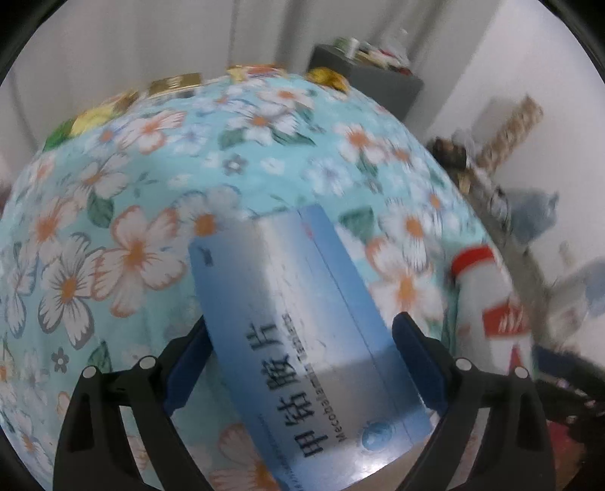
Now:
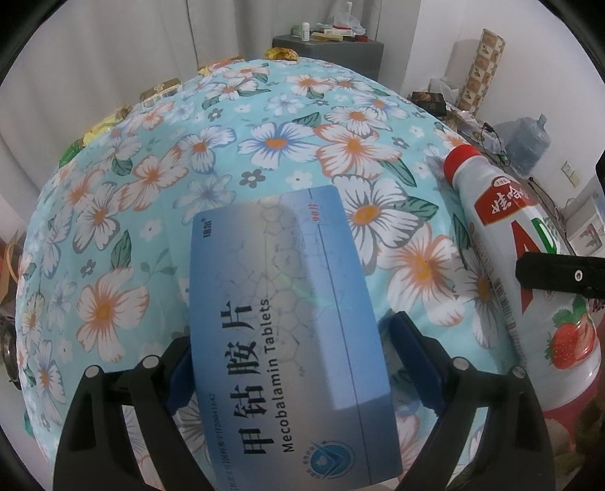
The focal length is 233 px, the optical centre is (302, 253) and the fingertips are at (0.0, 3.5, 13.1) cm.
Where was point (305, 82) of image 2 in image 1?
[356, 139]
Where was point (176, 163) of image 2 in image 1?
[170, 244]
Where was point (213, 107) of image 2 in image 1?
[235, 151]
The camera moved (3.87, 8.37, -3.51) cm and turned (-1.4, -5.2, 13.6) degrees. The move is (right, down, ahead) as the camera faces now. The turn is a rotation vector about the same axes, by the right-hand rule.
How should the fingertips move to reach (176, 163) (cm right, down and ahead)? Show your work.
Same point in image 1: (170, 244)
Lens distortion: too large to triangulate
Depth by eye ≈ 15.9 cm
Right of the camera ≈ -10.2 cm
Down from the camera ≈ -7.3 cm
From the fingertips = (right, down, depth) - fingertips = (-10.2, -7.3, 15.9) - (0.0, 3.5, 13.1) = (-10.2, -10.8, 2.8) cm
Between the fingers? no
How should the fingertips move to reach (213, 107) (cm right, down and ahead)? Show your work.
Same point in image 1: (235, 151)
Lens distortion: too large to triangulate
Depth by eye ≈ 20.1 cm
Right of the camera ≈ -9.5 cm
Down from the camera ≈ -15.7 cm
From the fingertips = (right, down, depth) - fingertips = (-9.5, -15.7, 20.1) - (0.0, 3.5, 13.1) = (-9.5, -19.2, 7.0) cm
Between the fingers? no
